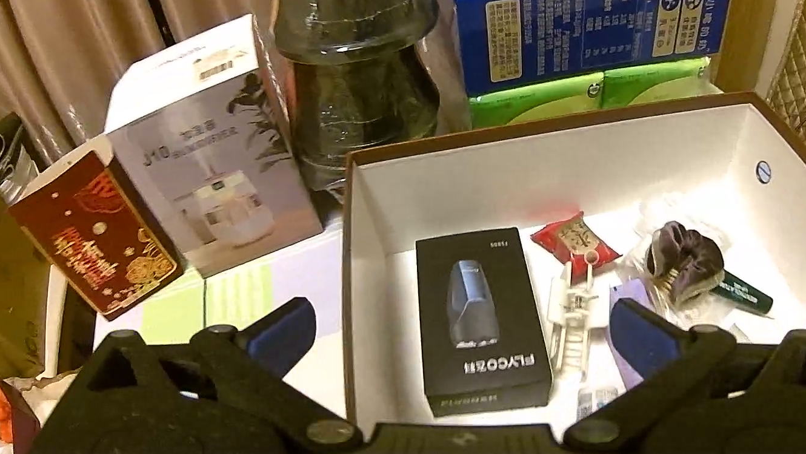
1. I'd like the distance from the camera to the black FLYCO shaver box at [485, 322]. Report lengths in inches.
roughly 11.3 inches
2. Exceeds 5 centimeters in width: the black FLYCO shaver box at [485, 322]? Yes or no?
yes
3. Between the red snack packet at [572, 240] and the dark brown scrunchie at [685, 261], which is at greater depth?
the red snack packet
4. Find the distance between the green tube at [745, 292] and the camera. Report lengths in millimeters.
roughly 302 millimeters
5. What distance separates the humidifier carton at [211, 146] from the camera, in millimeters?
roughly 307 millimeters
